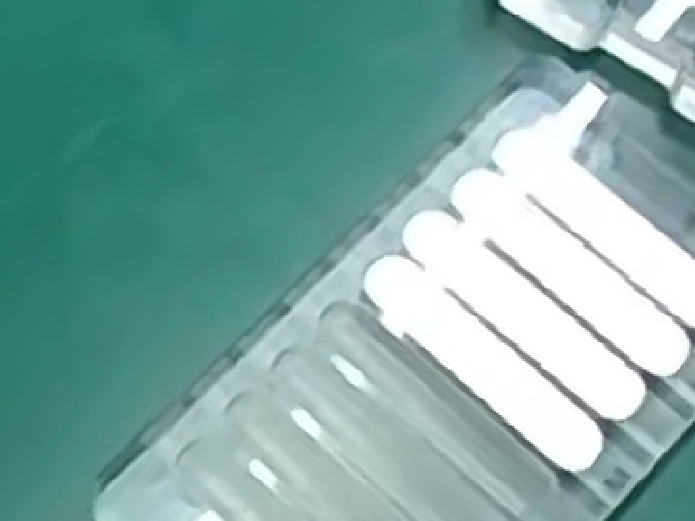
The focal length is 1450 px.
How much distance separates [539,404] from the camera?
0.259 m

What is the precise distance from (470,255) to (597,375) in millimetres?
31

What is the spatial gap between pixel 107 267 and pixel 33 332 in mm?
19

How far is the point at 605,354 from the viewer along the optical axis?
26.3cm

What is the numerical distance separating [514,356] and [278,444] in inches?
1.78

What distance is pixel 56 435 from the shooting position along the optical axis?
26.1 centimetres

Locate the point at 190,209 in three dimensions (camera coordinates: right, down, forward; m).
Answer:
(-0.030, -0.010, 0.277)

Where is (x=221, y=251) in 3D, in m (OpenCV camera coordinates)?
(-0.024, -0.002, 0.273)

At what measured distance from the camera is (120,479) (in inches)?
9.90

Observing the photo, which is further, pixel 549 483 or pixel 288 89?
pixel 288 89

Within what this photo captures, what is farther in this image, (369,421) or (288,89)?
(288,89)

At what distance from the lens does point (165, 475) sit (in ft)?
0.823

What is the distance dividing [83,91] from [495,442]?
0.348 feet

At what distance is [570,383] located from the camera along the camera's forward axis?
26.1 centimetres

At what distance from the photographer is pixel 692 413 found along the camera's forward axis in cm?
26.0

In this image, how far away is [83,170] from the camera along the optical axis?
280 millimetres

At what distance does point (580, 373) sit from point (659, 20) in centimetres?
7.6

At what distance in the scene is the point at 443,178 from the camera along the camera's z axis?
10.83 inches

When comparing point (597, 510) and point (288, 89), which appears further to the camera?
point (288, 89)

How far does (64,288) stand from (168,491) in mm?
46

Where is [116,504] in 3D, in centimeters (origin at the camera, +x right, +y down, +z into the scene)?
(-4.0, 4.3, 25.1)
